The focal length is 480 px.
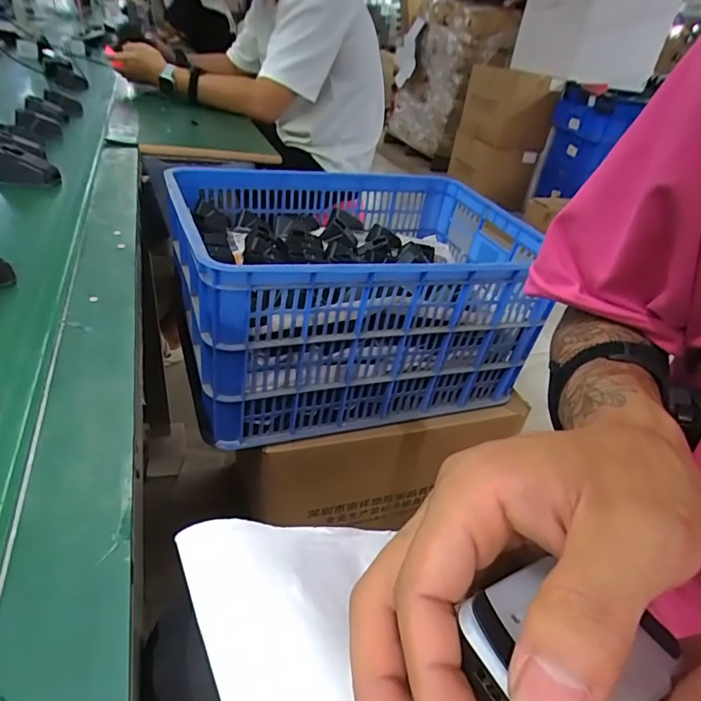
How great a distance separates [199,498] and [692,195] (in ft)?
3.407

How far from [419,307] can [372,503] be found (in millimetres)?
392

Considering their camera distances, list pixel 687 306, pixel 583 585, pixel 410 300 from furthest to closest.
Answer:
pixel 410 300 > pixel 687 306 > pixel 583 585

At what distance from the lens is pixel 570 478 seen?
0.148 m

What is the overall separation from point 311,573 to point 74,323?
27.5cm

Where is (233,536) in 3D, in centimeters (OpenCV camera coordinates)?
(-5.4, 8.5, 22.1)

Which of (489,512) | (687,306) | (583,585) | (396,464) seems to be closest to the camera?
(583,585)

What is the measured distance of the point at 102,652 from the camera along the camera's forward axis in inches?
7.67

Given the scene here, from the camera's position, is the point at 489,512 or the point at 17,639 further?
the point at 17,639

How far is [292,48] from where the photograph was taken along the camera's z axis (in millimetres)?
1138

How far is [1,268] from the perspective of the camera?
0.412 metres

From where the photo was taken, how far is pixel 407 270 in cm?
63.9

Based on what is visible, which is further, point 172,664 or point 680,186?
point 680,186

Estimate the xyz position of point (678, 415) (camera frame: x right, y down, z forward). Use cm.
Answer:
(18.3, 3.6, 26.8)

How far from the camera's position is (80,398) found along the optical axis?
30.9cm

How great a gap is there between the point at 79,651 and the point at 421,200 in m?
0.953

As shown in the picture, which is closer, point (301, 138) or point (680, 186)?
point (680, 186)

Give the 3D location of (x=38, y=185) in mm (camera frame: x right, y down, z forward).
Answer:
(-402, -212, 621)

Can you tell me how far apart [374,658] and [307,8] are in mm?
1346

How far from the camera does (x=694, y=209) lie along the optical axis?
25.2 centimetres

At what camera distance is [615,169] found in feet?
0.963

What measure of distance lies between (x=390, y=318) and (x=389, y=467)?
278 mm

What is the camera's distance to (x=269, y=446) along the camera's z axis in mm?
729
